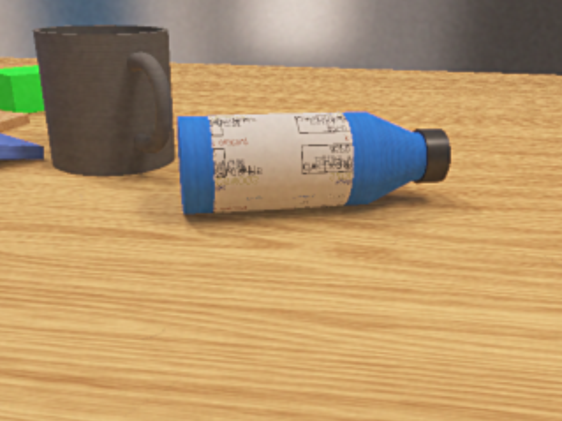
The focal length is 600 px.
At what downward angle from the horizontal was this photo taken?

20 degrees.

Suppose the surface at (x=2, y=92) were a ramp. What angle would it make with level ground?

90 degrees.

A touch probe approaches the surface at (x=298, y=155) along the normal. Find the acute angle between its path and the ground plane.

22 degrees.

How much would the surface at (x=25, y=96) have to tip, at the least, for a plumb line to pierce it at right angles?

90 degrees.

